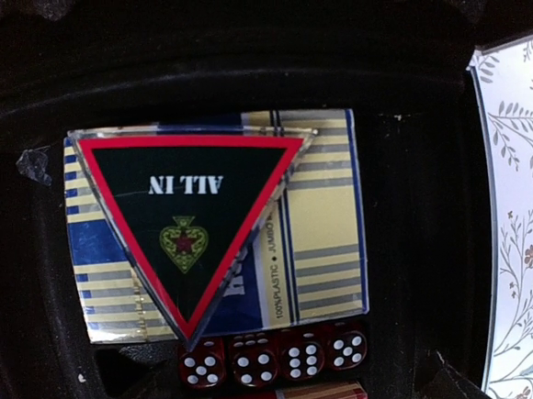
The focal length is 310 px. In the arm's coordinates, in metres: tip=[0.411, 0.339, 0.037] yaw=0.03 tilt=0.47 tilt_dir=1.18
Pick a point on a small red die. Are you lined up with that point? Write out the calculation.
Small red die: pixel (300, 349)
Spot straight below the gripper: (296, 370)
Offset right in the picture: about 0.001 m
Offset up in the picture: about 0.009 m
Picture right, in the arm's axes = (cos(yaw), sin(yaw)) = (cos(0.03), sin(0.03)) = (1.000, 0.030)
Picture up, in the arm's axes = (-sin(yaw), cos(yaw)) = (-0.030, 1.000)
Move = offset right * picture right + offset up * picture up = 0.001 * (1.000, 0.030) + 0.009 * (-0.030, 1.000) = (0.001, 0.009) m
Goal = tip + move = (0.411, 0.339) + (0.001, 0.009) = (0.412, 0.348) m
Distance to move = sqrt(0.001^2 + 0.009^2) = 0.009 m
Lined up (within 0.02 m)? 0.009 < 0.02, so yes
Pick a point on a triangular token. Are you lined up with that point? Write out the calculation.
Triangular token: pixel (182, 197)
Spot straight below the gripper: (296, 370)
Offset right in the picture: about -0.031 m
Offset up in the picture: about 0.059 m
Picture right, in the arm's axes = (cos(yaw), sin(yaw)) = (cos(0.03), sin(0.03)) = (1.000, 0.030)
Picture up, in the arm's axes = (-sin(yaw), cos(yaw)) = (-0.030, 1.000)
Move = offset right * picture right + offset up * picture up = -0.031 * (1.000, 0.030) + 0.059 * (-0.030, 1.000) = (-0.033, 0.058) m
Goal = tip + move = (0.411, 0.339) + (-0.033, 0.058) = (0.378, 0.397) m
Distance to move = sqrt((-0.033)^2 + 0.058^2) = 0.067 m
Lined up (within 0.02 m)? 0.067 >= 0.02, so no
